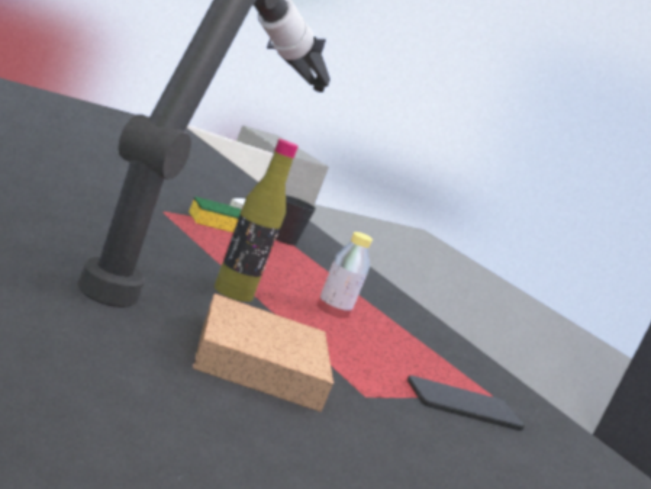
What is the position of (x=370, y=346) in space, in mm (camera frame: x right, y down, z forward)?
(63, 145, 1129)

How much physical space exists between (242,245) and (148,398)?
1.197ft

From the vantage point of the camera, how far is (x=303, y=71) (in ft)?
4.324

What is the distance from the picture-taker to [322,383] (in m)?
0.858

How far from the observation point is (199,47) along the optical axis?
898 mm

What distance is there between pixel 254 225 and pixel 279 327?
0.580 feet

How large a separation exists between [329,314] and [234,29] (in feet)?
1.532

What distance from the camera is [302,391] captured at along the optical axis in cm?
85.9

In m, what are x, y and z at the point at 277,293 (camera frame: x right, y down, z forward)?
(-0.073, 0.075, 1.192)

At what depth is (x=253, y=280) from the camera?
1.096m

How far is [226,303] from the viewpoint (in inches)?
37.77

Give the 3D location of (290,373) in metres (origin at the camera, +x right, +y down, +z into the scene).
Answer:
(-0.038, 0.140, 0.852)

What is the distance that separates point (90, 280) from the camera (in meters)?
0.906

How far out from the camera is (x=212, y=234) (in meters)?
1.365

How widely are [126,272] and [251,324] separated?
16.3 cm

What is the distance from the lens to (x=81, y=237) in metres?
1.101

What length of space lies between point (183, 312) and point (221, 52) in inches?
12.82
